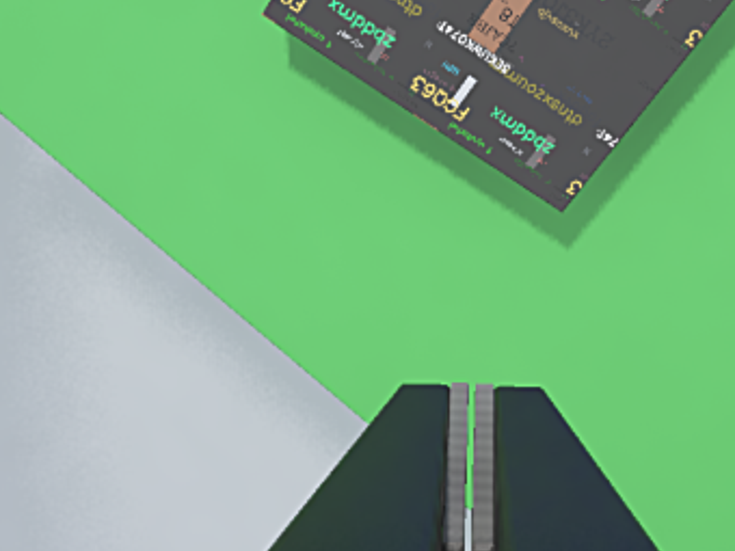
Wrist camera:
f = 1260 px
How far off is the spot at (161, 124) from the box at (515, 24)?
12.1 centimetres
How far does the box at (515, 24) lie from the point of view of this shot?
33.2 centimetres
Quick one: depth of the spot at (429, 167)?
38.7 centimetres
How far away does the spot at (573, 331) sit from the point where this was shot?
40.6 centimetres
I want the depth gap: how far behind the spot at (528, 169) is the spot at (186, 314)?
96.5 centimetres
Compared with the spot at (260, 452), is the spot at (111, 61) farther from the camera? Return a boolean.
False
